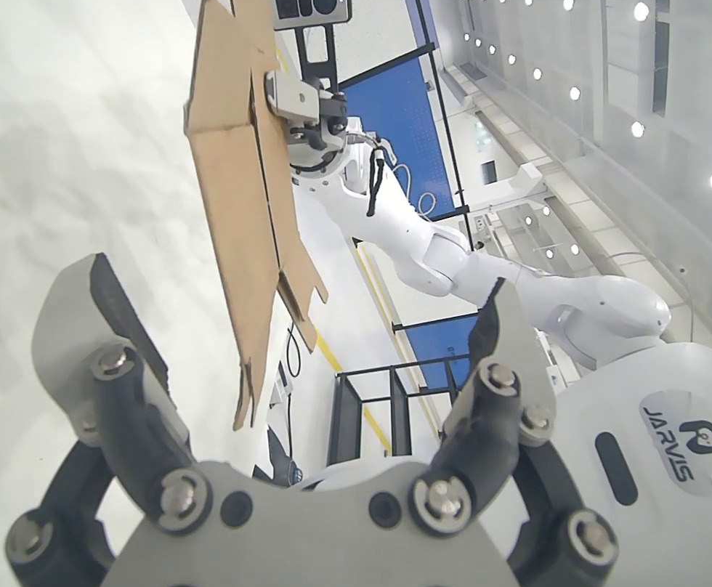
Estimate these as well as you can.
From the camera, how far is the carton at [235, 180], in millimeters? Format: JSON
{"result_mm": 126}
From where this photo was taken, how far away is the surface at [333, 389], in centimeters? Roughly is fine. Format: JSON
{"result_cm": 230}
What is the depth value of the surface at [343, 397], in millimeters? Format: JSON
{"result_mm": 2273}
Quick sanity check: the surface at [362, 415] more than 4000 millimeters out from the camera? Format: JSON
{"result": false}
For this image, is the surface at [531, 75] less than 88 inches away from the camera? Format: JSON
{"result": false}
